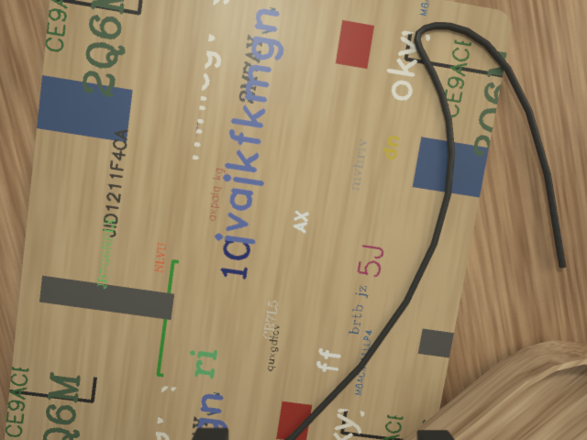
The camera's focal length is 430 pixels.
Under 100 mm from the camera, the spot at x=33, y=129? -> Nope.
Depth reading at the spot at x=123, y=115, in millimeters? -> 199
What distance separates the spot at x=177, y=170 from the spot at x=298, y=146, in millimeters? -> 58
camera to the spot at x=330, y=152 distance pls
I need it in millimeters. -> 204
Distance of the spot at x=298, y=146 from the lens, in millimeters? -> 203
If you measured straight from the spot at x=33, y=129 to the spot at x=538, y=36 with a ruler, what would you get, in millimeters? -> 244
